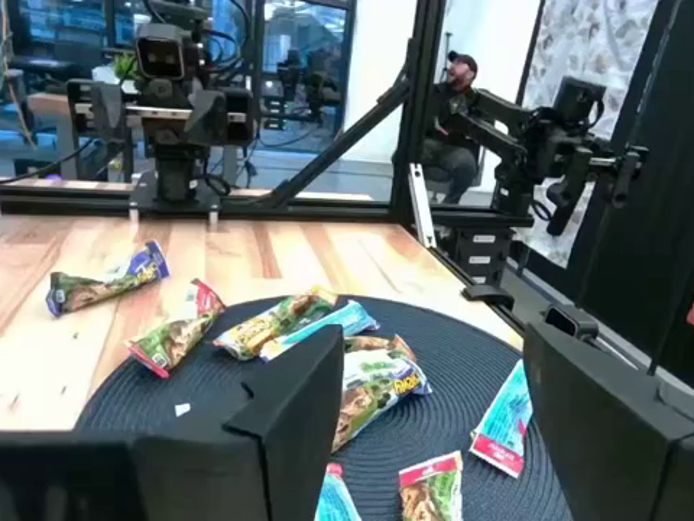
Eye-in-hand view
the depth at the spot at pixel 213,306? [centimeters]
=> 44.7
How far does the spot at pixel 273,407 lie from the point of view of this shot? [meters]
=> 0.067
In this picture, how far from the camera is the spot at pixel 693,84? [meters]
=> 1.749
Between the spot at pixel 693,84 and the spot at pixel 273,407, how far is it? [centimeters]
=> 231.3
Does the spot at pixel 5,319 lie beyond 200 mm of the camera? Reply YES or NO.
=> YES
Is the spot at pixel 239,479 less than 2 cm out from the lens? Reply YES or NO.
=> NO
